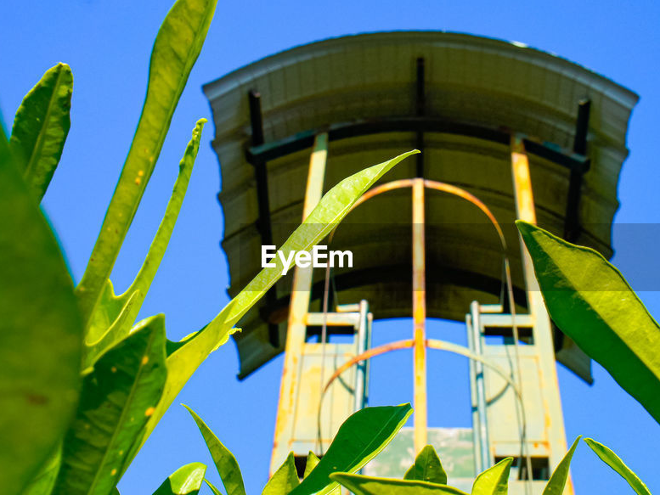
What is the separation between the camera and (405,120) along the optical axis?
5.79 m

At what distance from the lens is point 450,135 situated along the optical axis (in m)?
5.90

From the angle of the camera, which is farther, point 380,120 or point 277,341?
point 277,341

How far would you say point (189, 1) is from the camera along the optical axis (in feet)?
0.86

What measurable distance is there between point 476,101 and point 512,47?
1.84 feet

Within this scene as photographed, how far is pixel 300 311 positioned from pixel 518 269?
2877 mm

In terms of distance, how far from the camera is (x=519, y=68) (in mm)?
5538

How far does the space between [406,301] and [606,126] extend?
264cm

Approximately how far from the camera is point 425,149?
5.95m

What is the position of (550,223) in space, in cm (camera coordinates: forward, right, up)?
(611, 195, 21)

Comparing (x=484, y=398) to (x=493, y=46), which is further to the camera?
(x=493, y=46)

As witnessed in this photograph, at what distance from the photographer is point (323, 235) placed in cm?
30

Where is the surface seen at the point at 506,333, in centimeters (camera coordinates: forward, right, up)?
(500, 127, -62)

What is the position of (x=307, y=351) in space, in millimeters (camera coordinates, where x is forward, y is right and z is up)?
(4404, -137, -646)

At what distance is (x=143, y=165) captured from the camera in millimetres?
262

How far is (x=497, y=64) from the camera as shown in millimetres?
5579

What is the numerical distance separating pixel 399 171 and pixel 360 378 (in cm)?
275

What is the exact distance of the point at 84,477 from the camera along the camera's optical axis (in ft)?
0.71

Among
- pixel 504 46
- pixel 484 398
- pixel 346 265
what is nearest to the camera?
pixel 484 398

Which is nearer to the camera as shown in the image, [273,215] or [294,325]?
[294,325]

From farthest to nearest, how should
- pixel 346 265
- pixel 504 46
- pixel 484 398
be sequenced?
pixel 346 265 → pixel 504 46 → pixel 484 398

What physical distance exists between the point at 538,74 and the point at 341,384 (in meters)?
2.99

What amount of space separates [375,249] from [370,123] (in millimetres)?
1351
